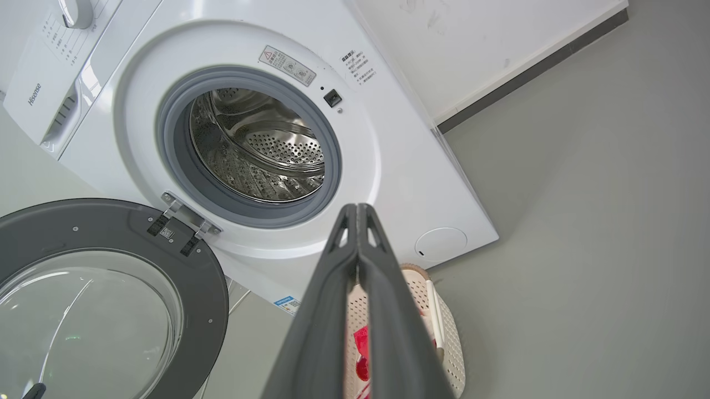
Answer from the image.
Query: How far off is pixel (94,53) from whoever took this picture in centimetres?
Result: 40.2 cm
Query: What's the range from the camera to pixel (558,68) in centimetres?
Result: 89.1 cm
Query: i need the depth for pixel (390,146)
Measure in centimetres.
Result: 46.6 cm
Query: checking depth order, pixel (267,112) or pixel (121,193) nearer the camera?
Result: pixel (121,193)
